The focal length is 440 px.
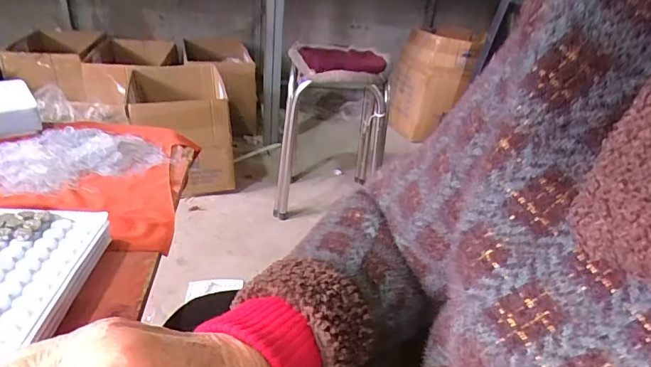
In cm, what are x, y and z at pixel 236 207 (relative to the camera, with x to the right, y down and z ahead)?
(-27.4, 7.3, 134.1)

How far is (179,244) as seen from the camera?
117.3cm

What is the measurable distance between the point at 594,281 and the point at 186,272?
41.46 inches

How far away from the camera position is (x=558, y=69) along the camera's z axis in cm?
16.6

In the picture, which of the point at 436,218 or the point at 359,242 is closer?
the point at 436,218

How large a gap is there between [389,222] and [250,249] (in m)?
0.934

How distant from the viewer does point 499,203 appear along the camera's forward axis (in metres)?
0.180

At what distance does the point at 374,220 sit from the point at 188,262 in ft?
3.001

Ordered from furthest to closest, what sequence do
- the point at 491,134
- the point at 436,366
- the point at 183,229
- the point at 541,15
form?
the point at 183,229, the point at 436,366, the point at 491,134, the point at 541,15

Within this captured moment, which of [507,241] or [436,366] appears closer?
[507,241]

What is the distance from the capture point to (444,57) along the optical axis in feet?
5.993

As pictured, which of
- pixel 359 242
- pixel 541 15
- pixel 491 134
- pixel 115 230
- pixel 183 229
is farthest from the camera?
pixel 183 229

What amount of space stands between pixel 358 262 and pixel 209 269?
0.902 metres

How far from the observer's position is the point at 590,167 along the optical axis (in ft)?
0.555

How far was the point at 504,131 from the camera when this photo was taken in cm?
17.7

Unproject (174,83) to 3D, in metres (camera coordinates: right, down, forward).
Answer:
(-0.535, -0.354, 1.546)

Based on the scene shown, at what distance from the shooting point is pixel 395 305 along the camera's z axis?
29.3 cm

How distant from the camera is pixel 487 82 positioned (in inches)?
9.29

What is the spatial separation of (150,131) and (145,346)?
0.436 metres

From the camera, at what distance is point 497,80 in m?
0.227

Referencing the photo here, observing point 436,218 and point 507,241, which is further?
point 436,218

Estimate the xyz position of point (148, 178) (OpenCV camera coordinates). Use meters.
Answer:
(-0.187, -0.005, 0.461)

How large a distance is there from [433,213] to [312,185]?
4.136 ft
